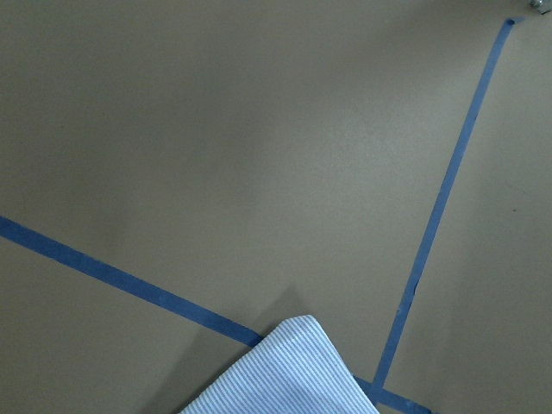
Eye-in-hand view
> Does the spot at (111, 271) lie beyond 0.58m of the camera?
no
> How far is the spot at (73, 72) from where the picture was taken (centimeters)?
about 23.8cm
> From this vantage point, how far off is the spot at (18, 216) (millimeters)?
about 222mm
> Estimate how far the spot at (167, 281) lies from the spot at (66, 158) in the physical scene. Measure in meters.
about 0.093m
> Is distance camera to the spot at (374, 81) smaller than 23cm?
no
